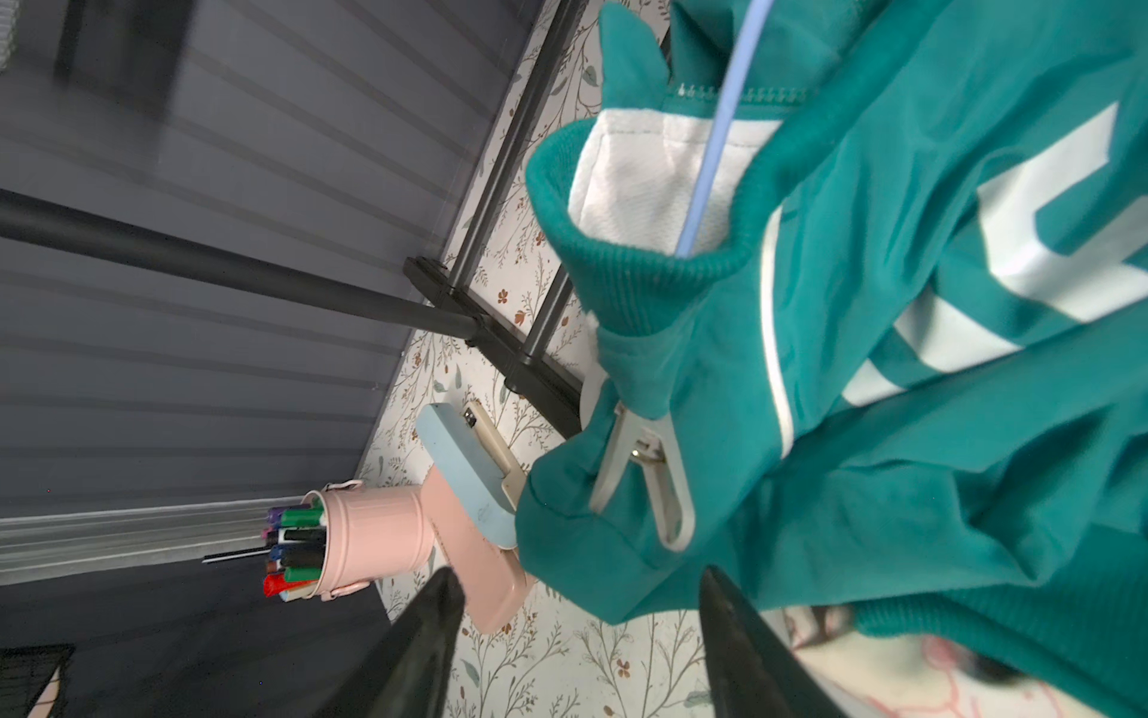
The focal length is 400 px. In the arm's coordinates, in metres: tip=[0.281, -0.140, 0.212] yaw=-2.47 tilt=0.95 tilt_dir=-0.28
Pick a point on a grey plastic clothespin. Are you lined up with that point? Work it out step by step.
Grey plastic clothespin: pixel (659, 459)
Where the gripper would land if lowered straight down: (670, 553)
Gap right in the image: about 0.004 m
Gap up in the image: about 0.027 m
Image right, in the arm's axes = (cos(yaw), sin(yaw)) = (cos(-2.47), sin(-2.47)) = (-0.783, -0.622)
Image up, in the arm's axes = (-sin(yaw), cos(yaw)) = (0.622, -0.783)
Move = gap right * image right + gap up * image up = 0.004 * (-0.783, -0.622) + 0.027 * (0.622, -0.783) = (0.014, -0.024) m
New position = tip + move = (0.281, -0.140) + (0.014, -0.024) = (0.295, -0.164) m
Distance to move = sqrt(0.014^2 + (-0.024)^2) = 0.028 m
Lined up (within 0.02 m)? 0.028 >= 0.02, so no
